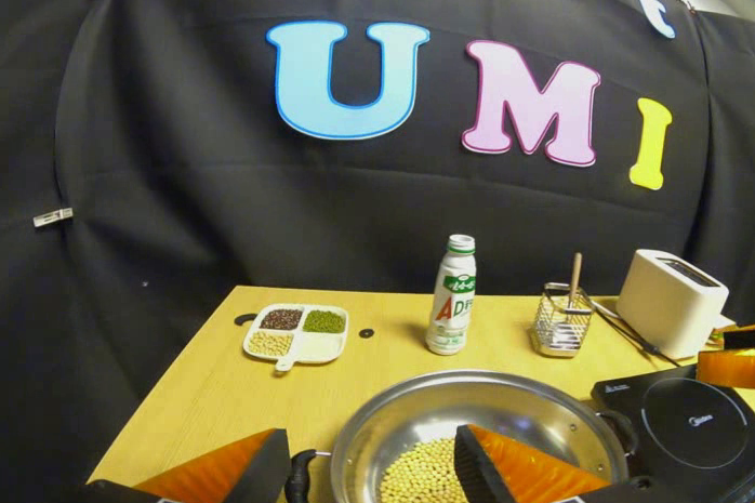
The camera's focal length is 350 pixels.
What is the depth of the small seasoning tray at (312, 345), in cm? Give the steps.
Physical span ≈ 16.4 cm
Opposite edges: (244, 338), (346, 338)
Span in pixels = 346 - 244 = 102 px
Depth = focal length × physical span / span in pixels = 350 × 16.4 / 102 = 56.3 cm
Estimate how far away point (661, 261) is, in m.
0.509
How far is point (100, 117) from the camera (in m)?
0.541
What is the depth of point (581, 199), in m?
0.748
